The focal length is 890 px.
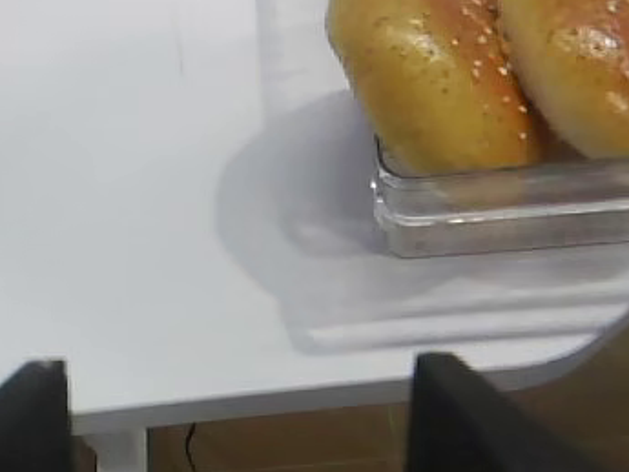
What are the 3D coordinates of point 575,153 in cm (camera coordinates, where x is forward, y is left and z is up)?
(28.3, -7.9, 2.5)

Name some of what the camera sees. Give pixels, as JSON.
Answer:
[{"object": "clear bun bin", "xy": [591, 201]}]

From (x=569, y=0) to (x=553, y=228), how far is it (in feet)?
0.224

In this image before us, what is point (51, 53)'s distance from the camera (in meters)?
0.368

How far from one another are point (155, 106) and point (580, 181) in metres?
0.165

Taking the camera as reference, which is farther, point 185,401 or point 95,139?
point 95,139

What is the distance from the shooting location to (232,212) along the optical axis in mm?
320

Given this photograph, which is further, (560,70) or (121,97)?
(121,97)

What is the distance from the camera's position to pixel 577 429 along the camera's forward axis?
1.050 metres

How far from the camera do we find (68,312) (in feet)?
0.980

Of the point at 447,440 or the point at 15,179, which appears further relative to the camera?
the point at 15,179

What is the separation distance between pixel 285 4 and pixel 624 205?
0.172 meters

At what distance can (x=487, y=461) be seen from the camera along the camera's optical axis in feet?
0.301

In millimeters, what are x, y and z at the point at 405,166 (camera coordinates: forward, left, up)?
(270, -27, 21)

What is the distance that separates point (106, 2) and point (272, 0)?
0.072 m

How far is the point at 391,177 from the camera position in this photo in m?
0.264

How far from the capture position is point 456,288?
0.300 meters

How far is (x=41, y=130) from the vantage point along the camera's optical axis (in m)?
0.344
